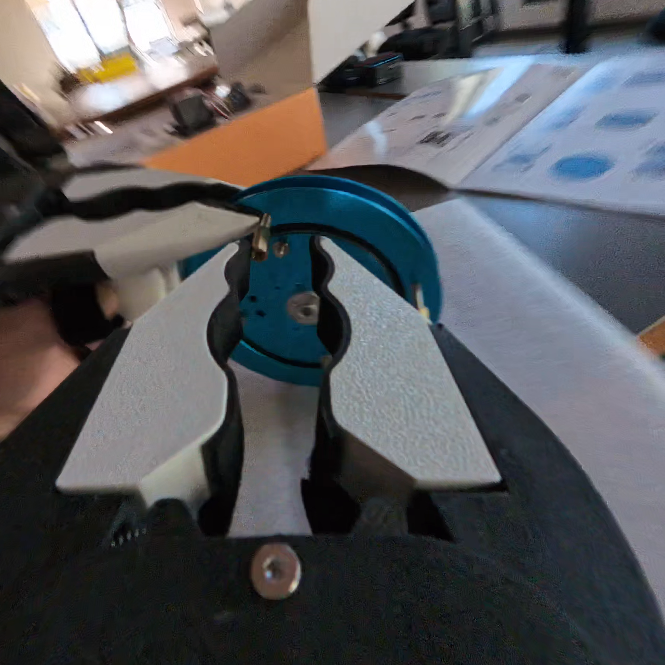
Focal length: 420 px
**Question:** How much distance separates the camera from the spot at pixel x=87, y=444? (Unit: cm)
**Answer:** 6.8 centimetres

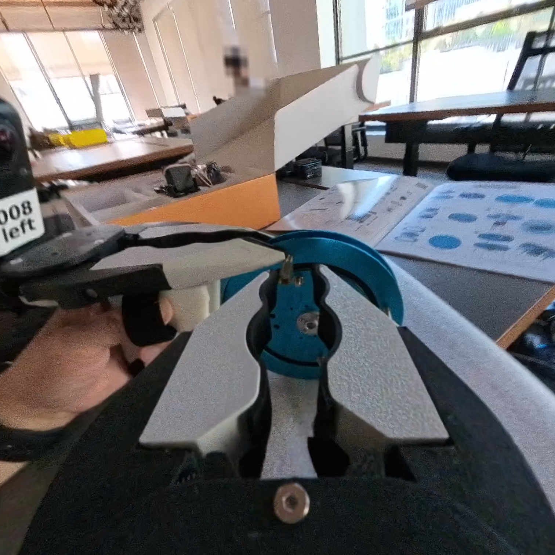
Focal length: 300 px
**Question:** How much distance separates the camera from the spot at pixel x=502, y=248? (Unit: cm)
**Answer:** 34.9 centimetres

